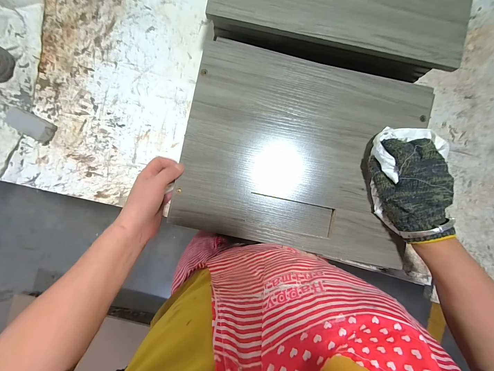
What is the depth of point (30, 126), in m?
0.360
